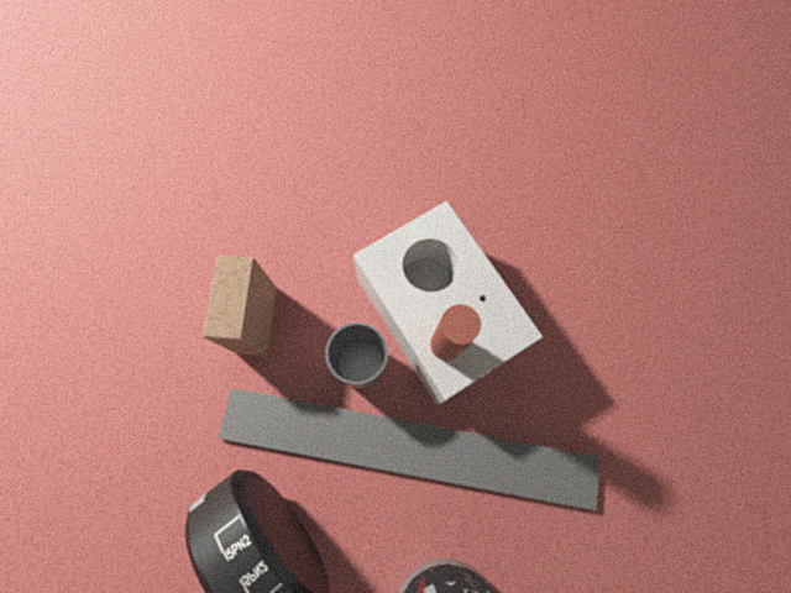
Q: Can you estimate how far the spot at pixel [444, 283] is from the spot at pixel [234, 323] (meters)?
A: 0.138
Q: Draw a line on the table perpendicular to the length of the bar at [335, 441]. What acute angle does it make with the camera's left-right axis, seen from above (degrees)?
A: 84
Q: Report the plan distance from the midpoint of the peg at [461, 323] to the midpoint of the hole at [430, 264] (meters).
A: 0.049
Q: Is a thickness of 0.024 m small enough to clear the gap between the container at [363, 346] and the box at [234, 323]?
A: Yes.
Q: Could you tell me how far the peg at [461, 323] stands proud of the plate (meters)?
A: 0.058
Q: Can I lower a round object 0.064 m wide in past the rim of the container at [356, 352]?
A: No.
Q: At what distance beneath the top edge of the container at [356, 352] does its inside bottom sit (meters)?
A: 0.049
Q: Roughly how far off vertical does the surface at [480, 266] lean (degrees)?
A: 90
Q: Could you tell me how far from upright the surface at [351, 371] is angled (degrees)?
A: 89
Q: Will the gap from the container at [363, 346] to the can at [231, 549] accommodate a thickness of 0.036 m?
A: Yes.
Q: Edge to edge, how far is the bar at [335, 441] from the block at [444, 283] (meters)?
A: 0.014
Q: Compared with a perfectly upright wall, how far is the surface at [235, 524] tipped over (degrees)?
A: 65
